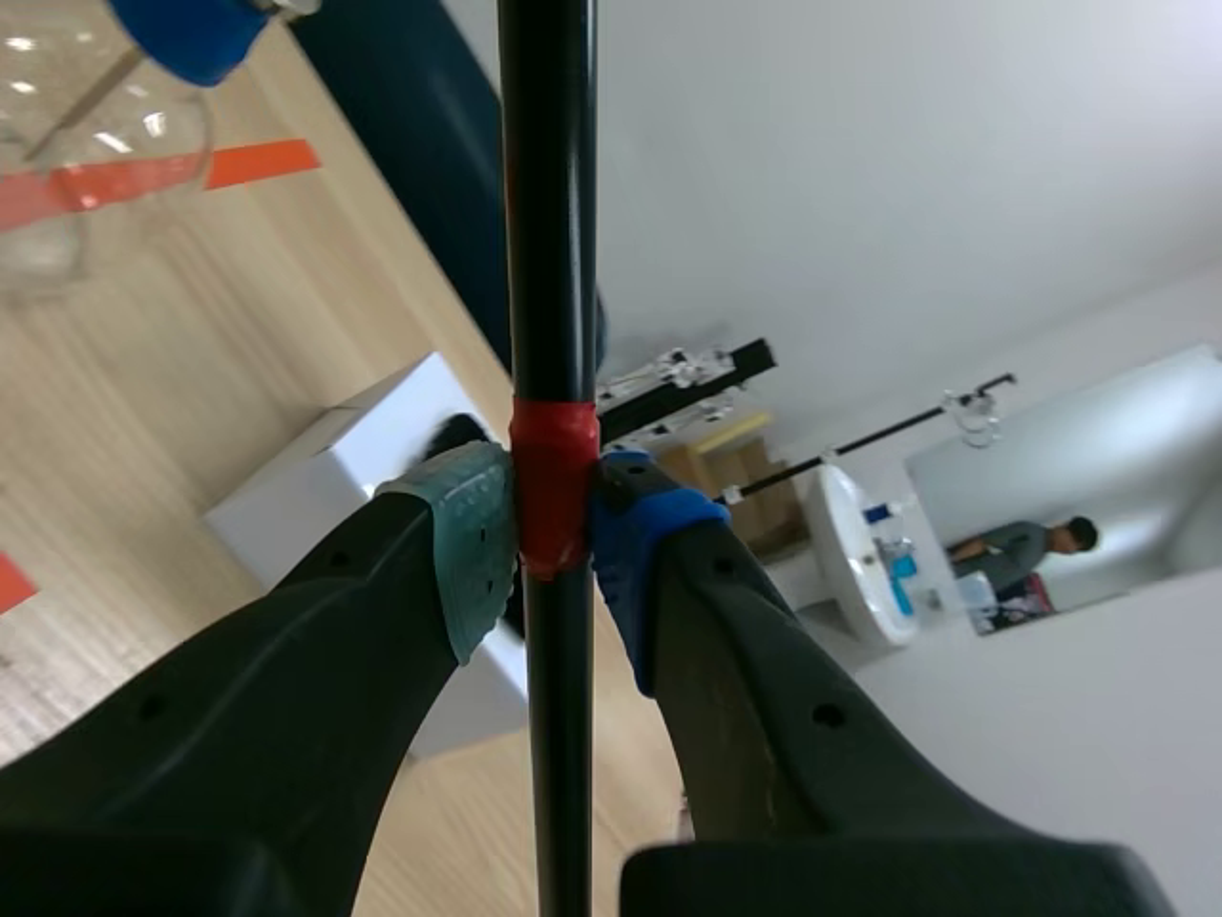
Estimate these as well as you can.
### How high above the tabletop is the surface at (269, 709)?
About 8in

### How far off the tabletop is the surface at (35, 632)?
About 0in

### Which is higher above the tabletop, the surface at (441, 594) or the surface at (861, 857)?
The surface at (861, 857)

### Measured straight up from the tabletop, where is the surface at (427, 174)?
About 0in

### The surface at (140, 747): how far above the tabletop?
About 8in

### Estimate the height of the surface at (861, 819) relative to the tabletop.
About 10in

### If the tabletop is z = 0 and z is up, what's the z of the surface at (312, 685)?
About 8in

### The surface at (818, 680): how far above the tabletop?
About 10in

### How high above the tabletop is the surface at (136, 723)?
About 8in

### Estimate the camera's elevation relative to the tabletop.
About 11in

